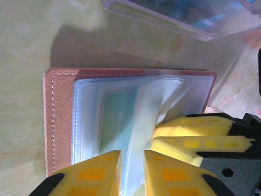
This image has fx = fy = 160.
> Where does the teal credit card at (116, 117) sit, left or right, with respect to the gripper?
left
> find the forward offset of the teal credit card at (116, 117) from the fingertips along the tool axis
(Unit: centimeters)
1.3
> In the camera's picture, would you move the gripper up or down to point at the teal credit card at (116, 117)?
up
